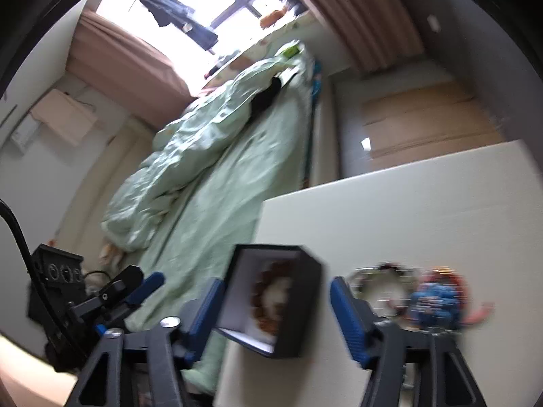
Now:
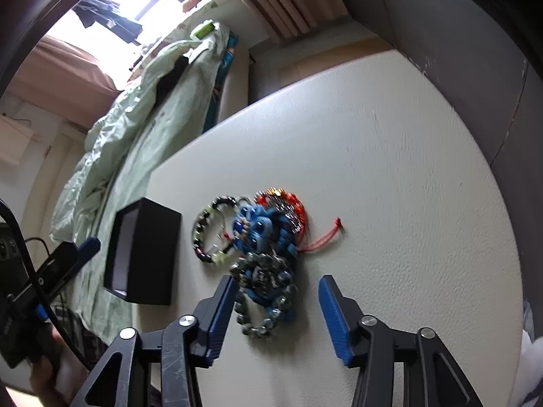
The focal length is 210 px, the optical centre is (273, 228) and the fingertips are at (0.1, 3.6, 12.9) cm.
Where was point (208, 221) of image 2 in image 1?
[368, 281]
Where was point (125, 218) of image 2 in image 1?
[247, 253]
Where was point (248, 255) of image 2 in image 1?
[430, 328]
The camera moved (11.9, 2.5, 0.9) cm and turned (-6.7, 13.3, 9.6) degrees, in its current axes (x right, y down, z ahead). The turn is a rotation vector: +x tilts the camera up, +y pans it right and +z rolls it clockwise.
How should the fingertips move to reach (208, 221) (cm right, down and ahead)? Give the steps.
In image 1: (368, 281)
Lens distortion: too large to triangulate
Estimated depth ≈ 20.7 cm
Right of the camera ≈ -6.7 cm
Down from the camera ≈ -0.7 cm
From the fingertips = (right, down, depth) − fingertips = (-6.7, -0.7, 20.7) − (0.1, 3.6, 12.9) = (-6.8, -4.3, 7.8) cm
Between the fingers? no
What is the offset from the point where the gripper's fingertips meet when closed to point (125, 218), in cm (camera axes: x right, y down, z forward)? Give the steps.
In image 1: (247, 253)
Lens distortion: too large to triangulate
Estimated depth ≈ 24.9 cm
Right of the camera ≈ -21.5 cm
Down from the camera ≈ -1.5 cm
From the fingertips = (right, down, depth) − fingertips = (-21.5, -1.5, 24.9) − (0.1, 3.6, 12.9) = (-21.6, -5.1, 12.0) cm
Between the fingers? no
